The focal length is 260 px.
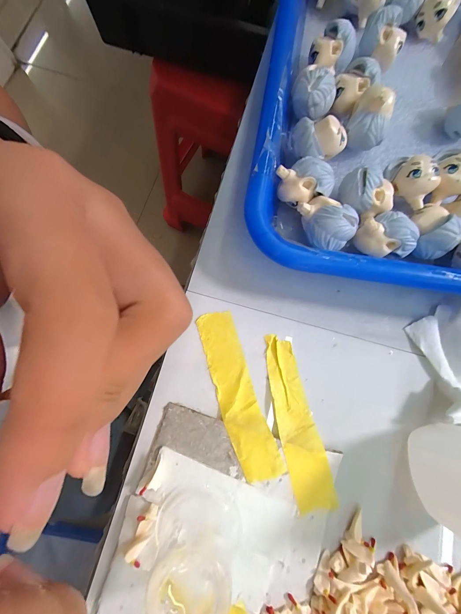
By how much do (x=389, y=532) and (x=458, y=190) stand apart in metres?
0.17

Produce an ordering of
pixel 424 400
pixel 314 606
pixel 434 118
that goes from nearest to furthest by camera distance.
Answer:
pixel 314 606, pixel 424 400, pixel 434 118

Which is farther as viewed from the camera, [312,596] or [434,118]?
[434,118]

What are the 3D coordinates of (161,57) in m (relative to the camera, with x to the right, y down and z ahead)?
(-0.131, -0.473, 0.487)

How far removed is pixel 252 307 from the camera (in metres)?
0.14

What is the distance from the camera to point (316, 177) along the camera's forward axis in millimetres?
125

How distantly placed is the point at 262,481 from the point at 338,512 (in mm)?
40

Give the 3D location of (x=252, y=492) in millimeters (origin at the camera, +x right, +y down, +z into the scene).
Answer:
(10, 87, 121)

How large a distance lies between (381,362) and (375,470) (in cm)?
5.4

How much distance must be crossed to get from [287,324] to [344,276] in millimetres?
39

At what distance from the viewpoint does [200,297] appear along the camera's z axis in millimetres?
144

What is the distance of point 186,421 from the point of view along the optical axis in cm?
12.9

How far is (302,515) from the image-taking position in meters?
0.12

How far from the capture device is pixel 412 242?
0.12 metres

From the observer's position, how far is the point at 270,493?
121 millimetres

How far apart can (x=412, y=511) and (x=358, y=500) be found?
2.8cm

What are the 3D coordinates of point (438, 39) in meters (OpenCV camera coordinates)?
(0.137, -0.176, 0.170)

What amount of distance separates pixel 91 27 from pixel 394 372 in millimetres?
2545

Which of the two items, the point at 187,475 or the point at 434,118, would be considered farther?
the point at 434,118

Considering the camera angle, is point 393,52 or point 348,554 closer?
point 348,554

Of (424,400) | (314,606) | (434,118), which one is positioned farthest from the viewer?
(434,118)

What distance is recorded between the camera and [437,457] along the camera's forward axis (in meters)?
0.12

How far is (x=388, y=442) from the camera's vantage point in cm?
13.3
